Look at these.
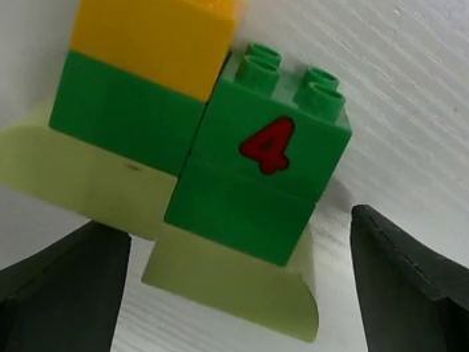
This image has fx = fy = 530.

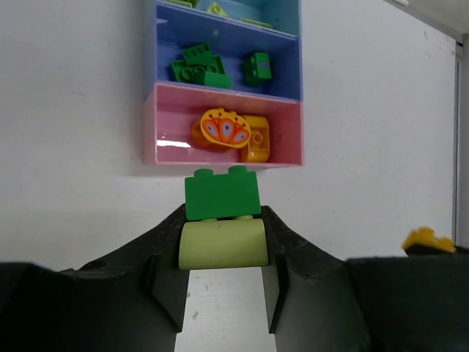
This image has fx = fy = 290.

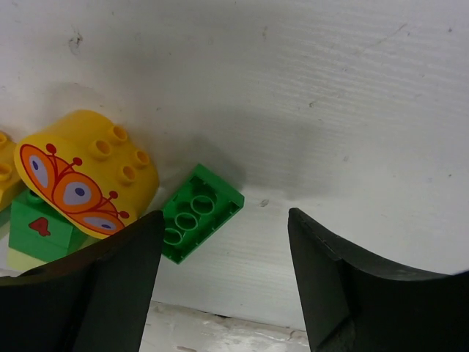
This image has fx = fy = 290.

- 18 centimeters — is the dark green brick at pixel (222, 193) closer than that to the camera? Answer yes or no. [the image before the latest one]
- yes
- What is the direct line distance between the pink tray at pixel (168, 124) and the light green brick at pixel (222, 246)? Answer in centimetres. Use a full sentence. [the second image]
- Measured point to point, the pink tray at pixel (168, 124) and the light green brick at pixel (222, 246) are 24.8 centimeters apart.
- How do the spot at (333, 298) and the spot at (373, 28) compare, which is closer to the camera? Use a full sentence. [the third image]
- Looking at the spot at (333, 298) and the spot at (373, 28), the camera sits closer to the spot at (333, 298).
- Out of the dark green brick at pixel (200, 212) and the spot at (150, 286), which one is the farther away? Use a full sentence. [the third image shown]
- For the dark green brick at pixel (200, 212) versus the spot at (150, 286), the deeper object is the dark green brick at pixel (200, 212).
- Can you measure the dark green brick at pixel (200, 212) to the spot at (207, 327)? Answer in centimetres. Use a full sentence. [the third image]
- The dark green brick at pixel (200, 212) and the spot at (207, 327) sit about 12.8 centimeters from each other.
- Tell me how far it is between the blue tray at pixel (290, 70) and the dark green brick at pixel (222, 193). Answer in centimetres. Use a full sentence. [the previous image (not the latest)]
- Taking depth into account, the blue tray at pixel (290, 70) and the dark green brick at pixel (222, 193) are 26.6 centimeters apart.
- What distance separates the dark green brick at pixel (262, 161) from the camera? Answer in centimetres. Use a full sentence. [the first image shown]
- The camera is separated from the dark green brick at pixel (262, 161) by 11.7 centimeters.
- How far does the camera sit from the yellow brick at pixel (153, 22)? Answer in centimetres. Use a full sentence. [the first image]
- In camera coordinates, the yellow brick at pixel (153, 22) has a depth of 10.7 centimeters.
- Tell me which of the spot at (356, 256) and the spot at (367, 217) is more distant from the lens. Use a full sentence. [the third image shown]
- Of the two, the spot at (356, 256) and the spot at (367, 217), the farther is the spot at (367, 217).
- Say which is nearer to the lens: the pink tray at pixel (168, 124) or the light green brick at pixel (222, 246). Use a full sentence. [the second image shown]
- Of the pink tray at pixel (168, 124) and the light green brick at pixel (222, 246), the camera is closer to the light green brick.
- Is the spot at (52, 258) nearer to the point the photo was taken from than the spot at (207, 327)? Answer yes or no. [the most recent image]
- yes
